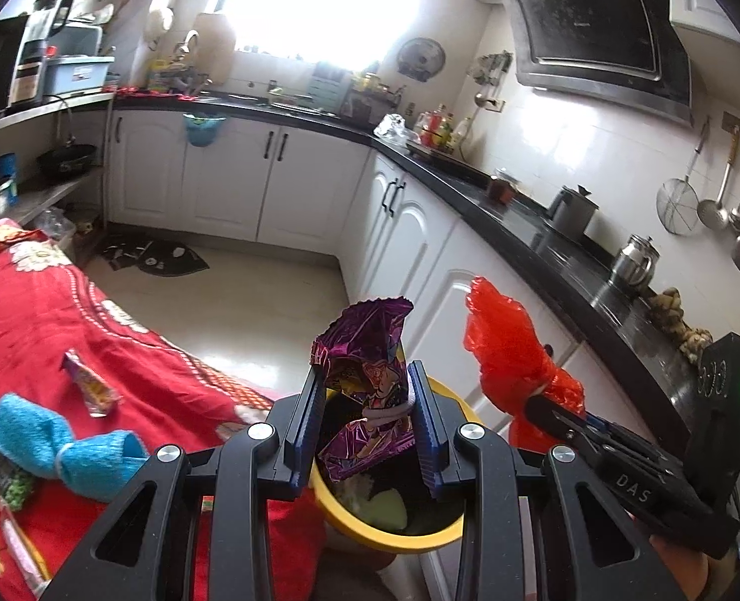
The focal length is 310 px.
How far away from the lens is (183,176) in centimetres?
113.8

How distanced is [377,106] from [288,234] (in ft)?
3.019

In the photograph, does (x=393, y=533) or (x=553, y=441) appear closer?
(x=553, y=441)

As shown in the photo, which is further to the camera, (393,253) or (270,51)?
(270,51)

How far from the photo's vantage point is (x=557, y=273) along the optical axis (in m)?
0.353

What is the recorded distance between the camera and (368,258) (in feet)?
3.801

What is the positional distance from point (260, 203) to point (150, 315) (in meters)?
0.704

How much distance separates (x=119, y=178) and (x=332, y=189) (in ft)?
3.529

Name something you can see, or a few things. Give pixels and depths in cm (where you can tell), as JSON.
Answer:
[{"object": "blue knitted sock", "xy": [52, 444]}, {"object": "crumpled purple snack wrapper", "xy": [368, 349], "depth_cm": 10.2}, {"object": "red flowered cloth", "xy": [22, 324]}, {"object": "yellow-rimmed trash bin", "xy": [393, 536], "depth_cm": 24.4}]

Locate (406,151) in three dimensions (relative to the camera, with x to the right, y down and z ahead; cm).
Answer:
(13.8, -55.5, 105.0)

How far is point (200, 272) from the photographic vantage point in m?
1.259

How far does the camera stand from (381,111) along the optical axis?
60.83 inches

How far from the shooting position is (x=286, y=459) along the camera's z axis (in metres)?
0.069

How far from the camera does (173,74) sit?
1.069 m

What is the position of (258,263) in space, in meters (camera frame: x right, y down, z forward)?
(-0.554, -0.183, 1.460)

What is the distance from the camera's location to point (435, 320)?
2.238 ft

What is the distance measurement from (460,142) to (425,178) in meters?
0.935

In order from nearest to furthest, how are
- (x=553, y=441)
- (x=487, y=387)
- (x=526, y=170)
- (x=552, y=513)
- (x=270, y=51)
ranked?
1. (x=552, y=513)
2. (x=553, y=441)
3. (x=487, y=387)
4. (x=526, y=170)
5. (x=270, y=51)
